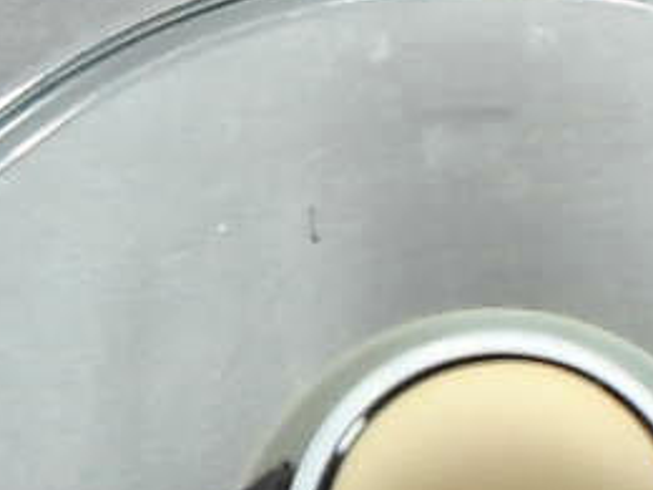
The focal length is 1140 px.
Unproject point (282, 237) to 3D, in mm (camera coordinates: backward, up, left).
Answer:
(-437, 3, 16)

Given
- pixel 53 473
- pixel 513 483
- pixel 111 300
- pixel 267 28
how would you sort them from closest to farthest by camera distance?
pixel 513 483
pixel 267 28
pixel 53 473
pixel 111 300

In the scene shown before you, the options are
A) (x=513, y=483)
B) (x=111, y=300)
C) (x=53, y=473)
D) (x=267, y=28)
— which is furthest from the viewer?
(x=111, y=300)

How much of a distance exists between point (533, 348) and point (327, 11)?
0.095 meters

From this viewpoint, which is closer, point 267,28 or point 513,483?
point 513,483

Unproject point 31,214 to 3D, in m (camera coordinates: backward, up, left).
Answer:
(-0.455, 0.011, 0.110)

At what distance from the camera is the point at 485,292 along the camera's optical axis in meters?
0.418

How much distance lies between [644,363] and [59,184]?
1.210 ft

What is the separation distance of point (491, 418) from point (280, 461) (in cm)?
2.7

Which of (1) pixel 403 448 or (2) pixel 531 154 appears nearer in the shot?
(1) pixel 403 448

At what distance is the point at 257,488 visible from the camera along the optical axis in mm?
121

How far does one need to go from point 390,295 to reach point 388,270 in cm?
1.1

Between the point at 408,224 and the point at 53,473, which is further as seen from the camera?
the point at 408,224

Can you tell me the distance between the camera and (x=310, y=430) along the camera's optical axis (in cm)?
12.3

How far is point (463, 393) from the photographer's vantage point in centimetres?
11.2

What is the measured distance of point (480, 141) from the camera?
44.4 cm

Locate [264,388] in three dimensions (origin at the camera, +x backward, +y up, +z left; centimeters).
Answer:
(-41.0, -5.1, 2.1)

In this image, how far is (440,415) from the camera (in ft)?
0.365

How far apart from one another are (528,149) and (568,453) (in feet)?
1.117

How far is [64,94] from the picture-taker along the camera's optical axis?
7.32 inches

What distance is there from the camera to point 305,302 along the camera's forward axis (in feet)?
1.392

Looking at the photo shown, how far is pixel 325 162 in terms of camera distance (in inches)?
17.62

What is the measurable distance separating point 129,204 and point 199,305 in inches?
2.02
